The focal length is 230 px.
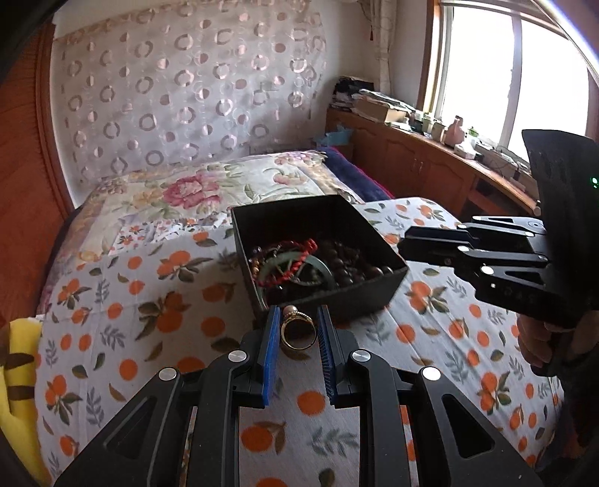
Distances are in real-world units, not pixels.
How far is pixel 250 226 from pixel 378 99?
68.37 inches

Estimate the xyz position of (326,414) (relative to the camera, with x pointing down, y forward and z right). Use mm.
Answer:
(118, 140, 20)

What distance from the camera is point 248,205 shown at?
227mm

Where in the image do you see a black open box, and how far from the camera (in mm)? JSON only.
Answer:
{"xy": [378, 284], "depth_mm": 173}

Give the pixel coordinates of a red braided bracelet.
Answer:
(299, 258)

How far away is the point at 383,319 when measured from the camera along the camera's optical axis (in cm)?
20.7

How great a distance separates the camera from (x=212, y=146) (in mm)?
1711

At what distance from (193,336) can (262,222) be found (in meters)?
0.135

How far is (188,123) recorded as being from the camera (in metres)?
1.477

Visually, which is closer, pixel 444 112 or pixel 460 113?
pixel 460 113

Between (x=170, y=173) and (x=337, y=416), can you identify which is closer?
(x=337, y=416)

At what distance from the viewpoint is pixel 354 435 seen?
0.127 metres

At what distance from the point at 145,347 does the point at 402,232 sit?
13.78 inches

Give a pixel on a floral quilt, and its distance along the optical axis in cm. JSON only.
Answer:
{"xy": [195, 187], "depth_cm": 93.1}

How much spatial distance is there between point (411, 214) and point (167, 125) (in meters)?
1.888

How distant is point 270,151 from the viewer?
1.959 metres

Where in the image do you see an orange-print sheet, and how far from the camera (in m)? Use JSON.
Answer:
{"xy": [149, 336], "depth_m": 0.169}

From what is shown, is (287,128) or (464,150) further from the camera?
(287,128)

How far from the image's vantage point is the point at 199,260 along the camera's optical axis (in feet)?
0.802

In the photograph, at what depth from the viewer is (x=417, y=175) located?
4.287 ft

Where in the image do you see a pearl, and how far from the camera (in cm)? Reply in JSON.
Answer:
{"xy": [295, 330], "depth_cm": 17.9}

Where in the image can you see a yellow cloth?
(19,359)

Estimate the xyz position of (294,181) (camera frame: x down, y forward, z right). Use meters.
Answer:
(-0.333, 1.013, -0.022)
